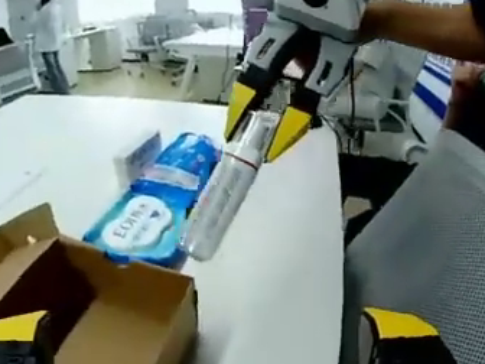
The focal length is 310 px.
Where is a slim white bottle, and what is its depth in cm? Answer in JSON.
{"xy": [231, 181], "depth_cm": 22.4}
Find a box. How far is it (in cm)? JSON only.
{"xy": [132, 330], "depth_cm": 29.3}
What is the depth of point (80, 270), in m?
0.304
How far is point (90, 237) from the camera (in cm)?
36.3
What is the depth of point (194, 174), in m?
0.479
